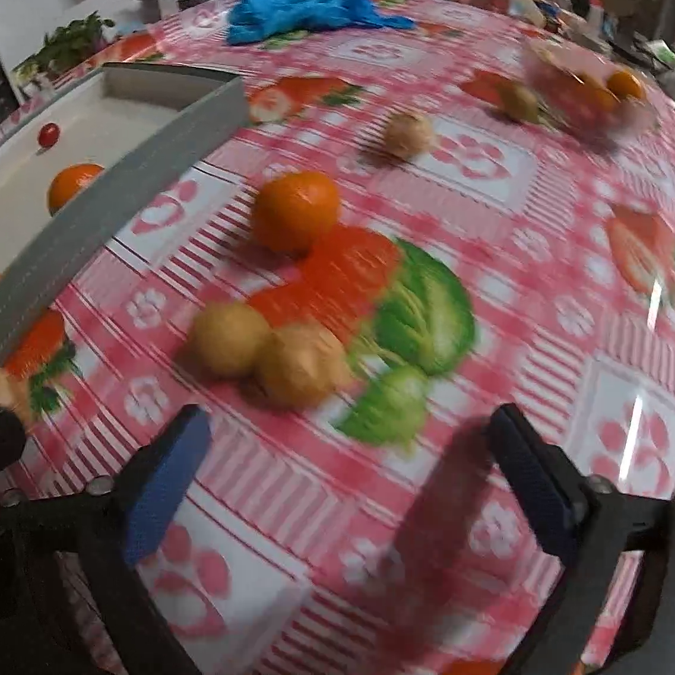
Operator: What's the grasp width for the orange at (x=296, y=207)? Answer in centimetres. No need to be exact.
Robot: 3cm.
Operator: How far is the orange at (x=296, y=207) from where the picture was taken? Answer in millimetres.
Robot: 127mm.
